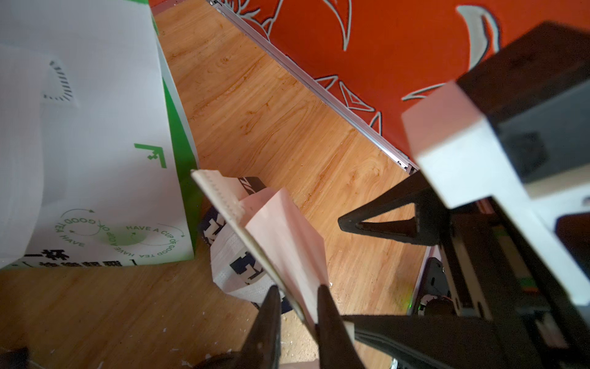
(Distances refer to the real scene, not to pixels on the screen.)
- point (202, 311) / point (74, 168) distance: 23 cm
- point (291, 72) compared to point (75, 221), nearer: point (75, 221)
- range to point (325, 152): 43 cm
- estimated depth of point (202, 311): 28 cm
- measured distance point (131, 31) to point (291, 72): 39 cm
